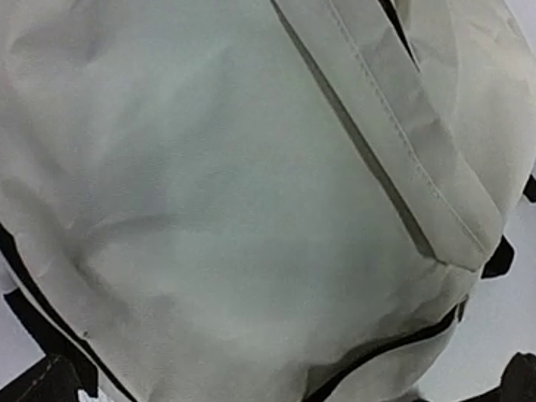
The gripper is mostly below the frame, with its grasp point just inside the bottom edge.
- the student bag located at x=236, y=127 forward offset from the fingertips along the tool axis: 13.5 cm.
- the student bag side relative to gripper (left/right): Left.
